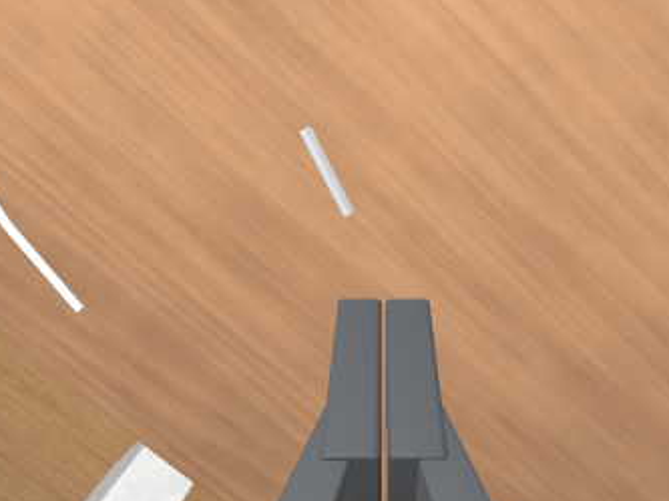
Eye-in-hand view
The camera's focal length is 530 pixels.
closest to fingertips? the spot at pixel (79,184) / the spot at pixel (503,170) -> the spot at pixel (503,170)
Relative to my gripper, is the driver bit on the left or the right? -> left
